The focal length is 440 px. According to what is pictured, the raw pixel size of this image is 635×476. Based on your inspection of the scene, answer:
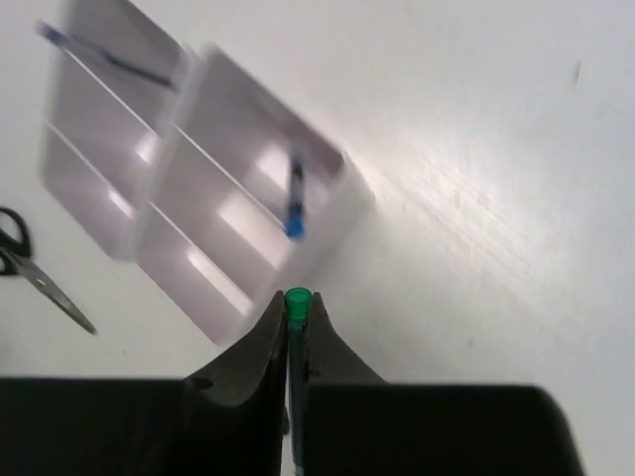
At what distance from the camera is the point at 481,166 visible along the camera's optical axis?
31.3 centimetres

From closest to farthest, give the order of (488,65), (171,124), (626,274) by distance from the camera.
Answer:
1. (171,124)
2. (626,274)
3. (488,65)

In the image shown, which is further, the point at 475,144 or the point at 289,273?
the point at 475,144

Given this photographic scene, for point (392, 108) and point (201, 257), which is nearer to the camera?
point (392, 108)

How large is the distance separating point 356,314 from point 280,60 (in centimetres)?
20.8

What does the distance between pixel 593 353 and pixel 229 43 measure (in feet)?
1.173

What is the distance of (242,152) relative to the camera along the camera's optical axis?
0.995ft

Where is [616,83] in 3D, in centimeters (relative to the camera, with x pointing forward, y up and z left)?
(29.4, 10.3, -20.0)

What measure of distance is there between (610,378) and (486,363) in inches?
3.15

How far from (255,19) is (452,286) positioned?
260mm

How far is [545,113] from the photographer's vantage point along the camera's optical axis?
30.4 cm

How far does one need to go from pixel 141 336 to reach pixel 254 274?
0.393 ft

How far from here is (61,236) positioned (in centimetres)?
39.8

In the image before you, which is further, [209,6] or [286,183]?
[209,6]

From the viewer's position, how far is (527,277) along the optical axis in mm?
304

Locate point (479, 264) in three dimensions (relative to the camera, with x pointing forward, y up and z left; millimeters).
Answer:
(311, -19, -115)

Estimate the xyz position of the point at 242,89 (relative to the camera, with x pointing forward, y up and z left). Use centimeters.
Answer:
(24.2, 8.1, 4.1)

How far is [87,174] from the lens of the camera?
1.134 feet

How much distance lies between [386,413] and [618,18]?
1.197 ft

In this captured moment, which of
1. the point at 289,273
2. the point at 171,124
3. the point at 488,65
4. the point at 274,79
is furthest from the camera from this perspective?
the point at 274,79

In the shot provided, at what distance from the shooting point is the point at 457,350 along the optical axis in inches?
12.33

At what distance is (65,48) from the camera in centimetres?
26.0

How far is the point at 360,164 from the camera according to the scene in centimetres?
33.4
